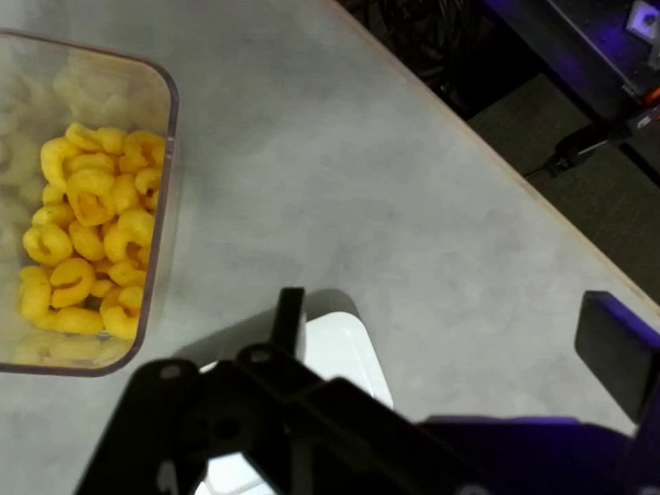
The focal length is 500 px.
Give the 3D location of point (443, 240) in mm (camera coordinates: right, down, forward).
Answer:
(101, -6, 442)

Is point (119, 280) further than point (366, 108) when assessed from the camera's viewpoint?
No

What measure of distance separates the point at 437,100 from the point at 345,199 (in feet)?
0.417

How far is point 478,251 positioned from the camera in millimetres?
449

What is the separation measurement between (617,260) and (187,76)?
1.373 meters

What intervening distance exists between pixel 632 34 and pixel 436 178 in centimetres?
29.7

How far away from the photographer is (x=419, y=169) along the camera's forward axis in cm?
44.2

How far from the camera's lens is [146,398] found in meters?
0.100

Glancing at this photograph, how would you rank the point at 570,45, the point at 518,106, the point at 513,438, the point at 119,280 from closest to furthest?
the point at 513,438 < the point at 119,280 < the point at 570,45 < the point at 518,106

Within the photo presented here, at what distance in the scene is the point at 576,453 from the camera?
8.6 cm

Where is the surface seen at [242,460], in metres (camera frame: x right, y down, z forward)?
(-0.068, 0.166, 0.394)

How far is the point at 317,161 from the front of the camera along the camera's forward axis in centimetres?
42.3

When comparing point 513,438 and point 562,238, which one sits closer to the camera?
point 513,438

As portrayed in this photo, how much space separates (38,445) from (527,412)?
39.4 centimetres

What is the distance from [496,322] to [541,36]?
30.1 cm

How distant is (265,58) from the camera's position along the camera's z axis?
16.59 inches

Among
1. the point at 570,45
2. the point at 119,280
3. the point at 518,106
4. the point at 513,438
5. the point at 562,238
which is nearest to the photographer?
the point at 513,438

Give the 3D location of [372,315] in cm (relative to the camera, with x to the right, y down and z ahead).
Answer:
(3.6, 5.8, 42.3)

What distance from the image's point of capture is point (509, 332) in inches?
17.70

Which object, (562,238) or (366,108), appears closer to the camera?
(366,108)

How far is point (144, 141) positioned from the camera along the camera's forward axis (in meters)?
0.384

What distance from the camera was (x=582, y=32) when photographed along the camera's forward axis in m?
0.517

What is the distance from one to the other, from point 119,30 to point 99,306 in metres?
0.213
